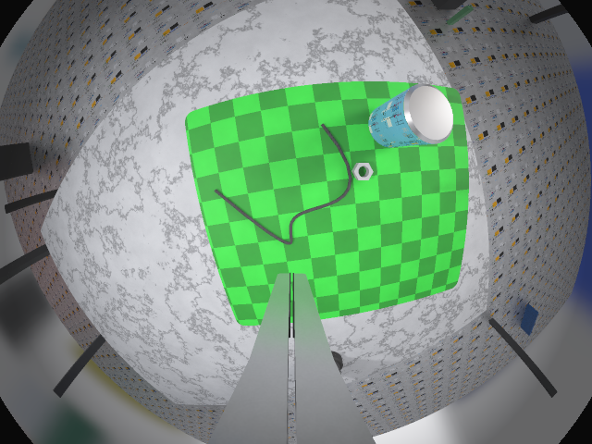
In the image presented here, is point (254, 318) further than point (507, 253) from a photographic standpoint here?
No

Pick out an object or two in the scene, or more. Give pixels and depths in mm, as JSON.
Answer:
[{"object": "can", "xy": [413, 118], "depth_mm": 169}, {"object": "nut", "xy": [367, 173], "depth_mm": 296}]

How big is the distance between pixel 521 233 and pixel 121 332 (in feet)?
8.838

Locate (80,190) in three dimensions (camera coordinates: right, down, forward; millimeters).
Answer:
(-497, -74, 311)

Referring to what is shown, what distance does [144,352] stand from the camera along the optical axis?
44.9cm

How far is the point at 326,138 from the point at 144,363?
822 mm

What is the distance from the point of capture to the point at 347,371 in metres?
0.436

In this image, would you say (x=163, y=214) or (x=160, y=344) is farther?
(x=160, y=344)

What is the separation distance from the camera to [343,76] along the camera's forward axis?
0.863 ft

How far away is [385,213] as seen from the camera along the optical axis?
321mm

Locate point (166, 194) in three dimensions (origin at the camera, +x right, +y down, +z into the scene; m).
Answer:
(-0.221, -0.046, 0.316)

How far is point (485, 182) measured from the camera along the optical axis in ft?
3.498

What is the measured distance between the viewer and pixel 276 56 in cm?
25.5

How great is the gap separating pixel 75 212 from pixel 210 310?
1.405ft

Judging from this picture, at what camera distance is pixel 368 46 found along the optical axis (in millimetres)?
245

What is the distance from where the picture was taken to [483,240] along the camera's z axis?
335 mm

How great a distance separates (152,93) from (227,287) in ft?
1.233

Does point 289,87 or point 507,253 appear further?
point 507,253
